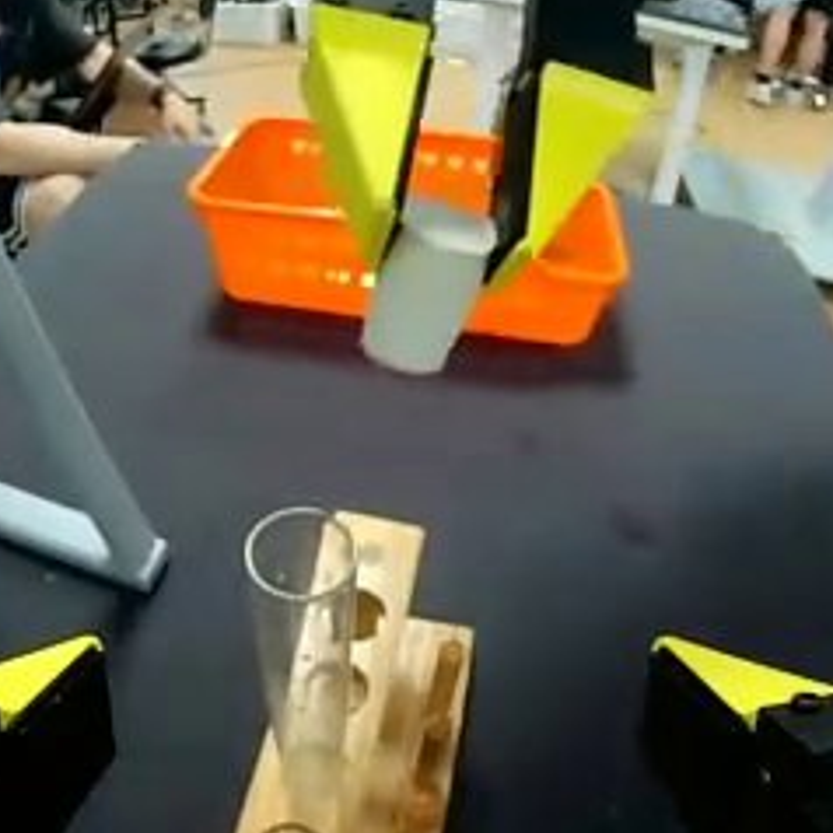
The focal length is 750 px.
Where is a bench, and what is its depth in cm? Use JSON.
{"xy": [687, 519], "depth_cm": 39.8}
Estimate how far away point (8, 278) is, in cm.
25.6
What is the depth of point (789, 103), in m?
3.521
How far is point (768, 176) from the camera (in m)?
2.367
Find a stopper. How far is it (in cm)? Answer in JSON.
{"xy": [432, 278], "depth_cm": 11.5}
